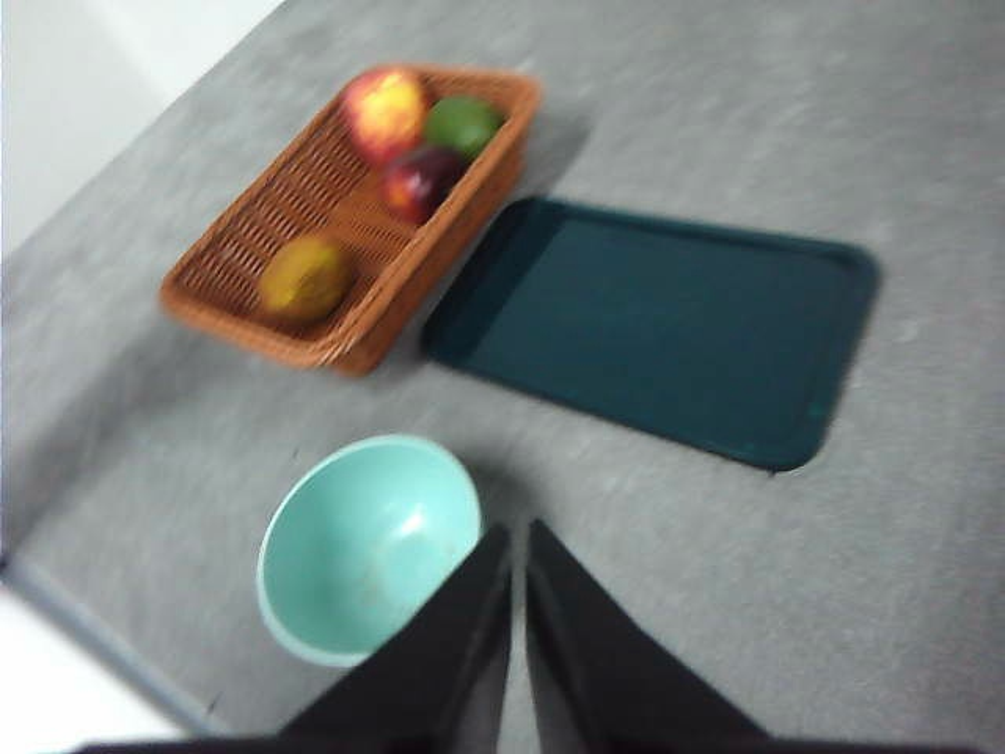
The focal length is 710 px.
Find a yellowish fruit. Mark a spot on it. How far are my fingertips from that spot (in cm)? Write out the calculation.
Where the fingertips would meet: pixel (520, 545), depth: about 12.3 cm
Yellowish fruit: pixel (306, 278), depth: about 50.0 cm
Forward = object depth - fingertip depth = 50.0 - 12.3 = 37.7 cm
Right of the fingertips: about -14.8 cm
Down from the fingertips: about -9.8 cm
Distance = sqrt(forward^2 + right^2 + down^2) = sqrt(37.7^2 + (-14.8)^2 + (-9.8)^2) = 41.7 cm
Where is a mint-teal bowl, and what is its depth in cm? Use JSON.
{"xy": [369, 544], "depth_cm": 41.4}
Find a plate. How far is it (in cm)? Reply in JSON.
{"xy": [660, 322], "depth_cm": 45.0}
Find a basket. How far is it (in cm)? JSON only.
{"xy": [253, 236], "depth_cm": 57.3}
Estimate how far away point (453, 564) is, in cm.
39.8
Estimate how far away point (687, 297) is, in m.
0.456
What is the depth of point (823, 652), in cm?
32.4
